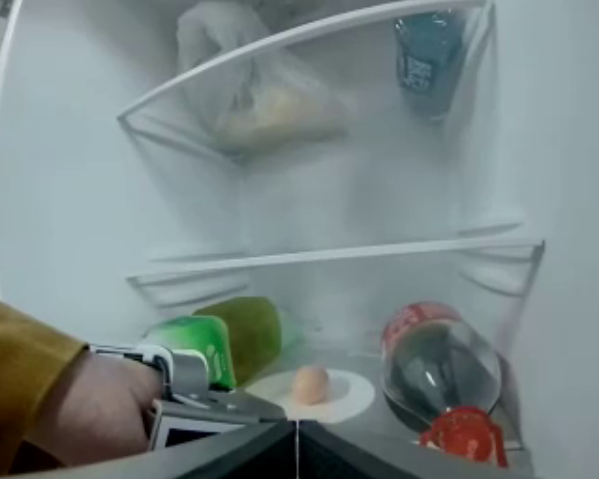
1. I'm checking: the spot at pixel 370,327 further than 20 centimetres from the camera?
yes
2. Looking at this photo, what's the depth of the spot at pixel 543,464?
The spot at pixel 543,464 sits 12.5 centimetres from the camera.
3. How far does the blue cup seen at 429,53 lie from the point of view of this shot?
Along the camera's viewing axis, the blue cup seen at 429,53 is 27.1 centimetres out.
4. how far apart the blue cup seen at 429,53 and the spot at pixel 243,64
Straight-line distance, the blue cup seen at 429,53 to the spot at pixel 243,64: 25.6 centimetres.
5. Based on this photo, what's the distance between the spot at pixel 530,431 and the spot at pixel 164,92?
The actual distance between the spot at pixel 530,431 and the spot at pixel 164,92 is close to 46.9 centimetres.
